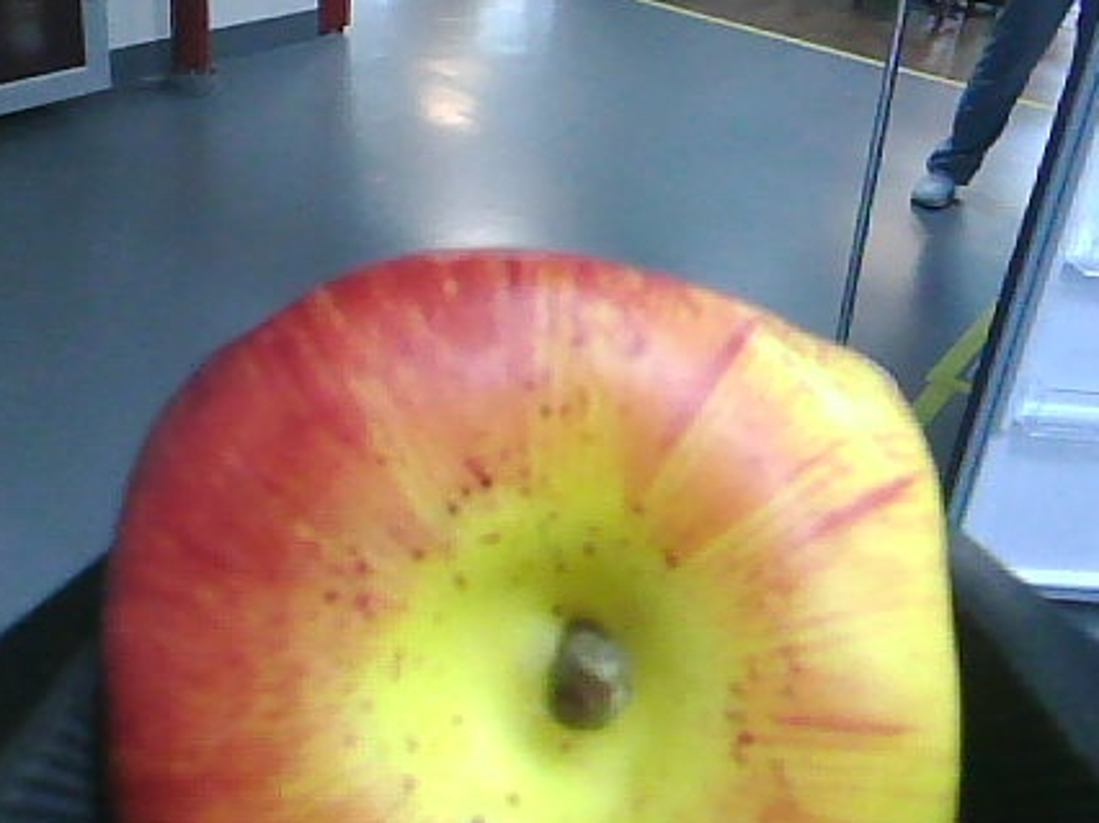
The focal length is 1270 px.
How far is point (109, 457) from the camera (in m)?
2.31
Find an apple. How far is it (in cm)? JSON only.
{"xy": [530, 612], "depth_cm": 9.4}
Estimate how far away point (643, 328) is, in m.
0.10
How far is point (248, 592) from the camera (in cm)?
9.0
